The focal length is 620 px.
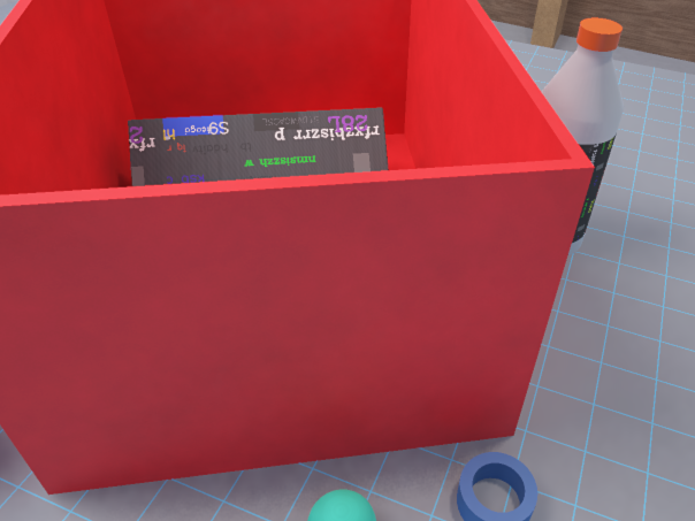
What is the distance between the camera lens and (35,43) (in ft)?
1.370

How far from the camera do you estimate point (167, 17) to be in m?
0.597

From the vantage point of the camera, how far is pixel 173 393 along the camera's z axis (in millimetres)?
348

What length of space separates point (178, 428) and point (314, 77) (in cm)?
40.7

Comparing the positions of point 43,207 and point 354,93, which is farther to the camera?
point 354,93

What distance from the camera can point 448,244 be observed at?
295 mm

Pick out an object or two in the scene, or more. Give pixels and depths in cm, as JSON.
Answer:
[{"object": "box", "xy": [257, 146], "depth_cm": 54.8}]

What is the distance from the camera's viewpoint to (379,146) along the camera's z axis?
555 millimetres

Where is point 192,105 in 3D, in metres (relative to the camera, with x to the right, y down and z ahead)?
(-0.160, -0.161, 0.659)

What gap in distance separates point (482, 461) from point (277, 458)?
130 mm

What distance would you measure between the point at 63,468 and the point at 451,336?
24.3 centimetres

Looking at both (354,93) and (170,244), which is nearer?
(170,244)

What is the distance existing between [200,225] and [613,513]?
1.003ft

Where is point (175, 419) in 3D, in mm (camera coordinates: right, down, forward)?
(-97, 90, 363)

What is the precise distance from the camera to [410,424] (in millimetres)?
397

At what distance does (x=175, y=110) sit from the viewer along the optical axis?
662 mm

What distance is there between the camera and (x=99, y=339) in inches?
12.32

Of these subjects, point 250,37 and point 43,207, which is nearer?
point 43,207
